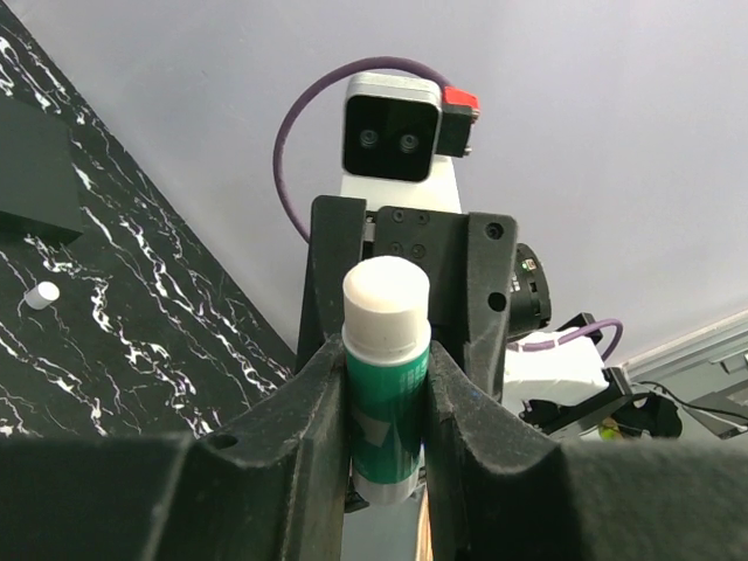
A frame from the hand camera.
**Question:** Edge to edge, how wide is the green glue stick?
**Answer:** 16mm.

**Question:** Can you measure the small white cap at <383, 493> to the green glue stick at <387, 285>?
**Answer:** 63mm.

**Question:** What's the camera depth reading for the small white cap at <383, 493>?
**Answer:** 131mm.

